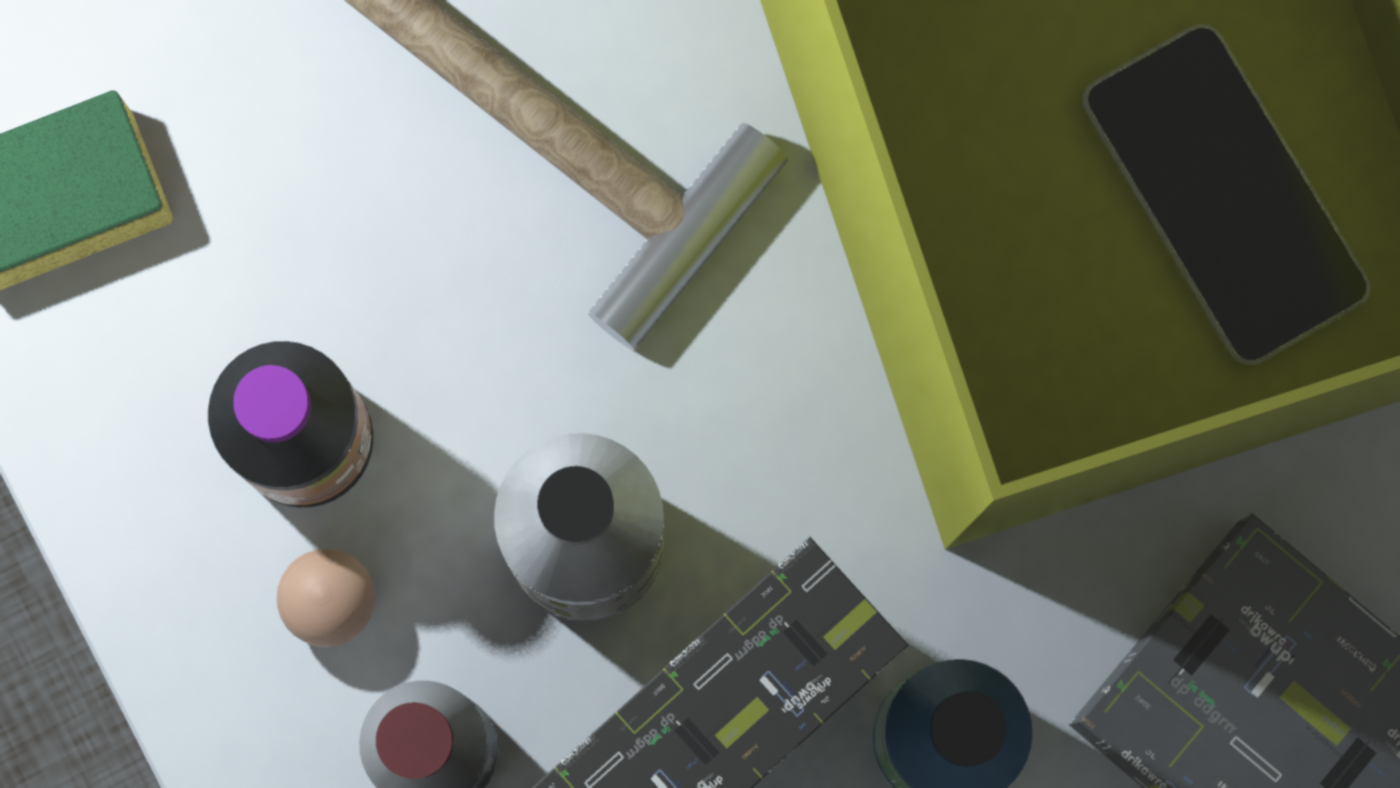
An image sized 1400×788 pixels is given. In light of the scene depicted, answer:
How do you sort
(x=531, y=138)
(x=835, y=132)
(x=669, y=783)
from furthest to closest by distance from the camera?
(x=531, y=138), (x=835, y=132), (x=669, y=783)

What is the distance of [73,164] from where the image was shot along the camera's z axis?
1452 millimetres

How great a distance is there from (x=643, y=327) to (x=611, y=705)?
0.550ft

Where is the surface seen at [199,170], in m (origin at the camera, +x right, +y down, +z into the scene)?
(-0.225, -0.101, 1.492)

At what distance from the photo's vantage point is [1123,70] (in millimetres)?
1491

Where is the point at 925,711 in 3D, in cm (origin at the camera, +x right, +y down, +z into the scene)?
(9.2, 12.9, 134.8)

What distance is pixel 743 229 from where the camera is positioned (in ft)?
4.89

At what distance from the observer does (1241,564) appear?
143.3 cm

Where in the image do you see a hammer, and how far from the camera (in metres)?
(596,164), 1.468 metres

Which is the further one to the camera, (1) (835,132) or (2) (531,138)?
(2) (531,138)

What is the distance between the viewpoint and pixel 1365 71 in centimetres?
150.0

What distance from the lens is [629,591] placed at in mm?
1375

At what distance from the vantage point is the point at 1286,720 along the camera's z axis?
56.07 inches

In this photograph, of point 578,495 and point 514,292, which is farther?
point 514,292

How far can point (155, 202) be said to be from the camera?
1.45 metres

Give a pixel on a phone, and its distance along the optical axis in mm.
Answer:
(1225, 195), 1484 mm

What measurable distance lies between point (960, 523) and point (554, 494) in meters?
0.19

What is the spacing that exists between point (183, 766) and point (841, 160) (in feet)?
1.29

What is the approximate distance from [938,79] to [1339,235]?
193 mm
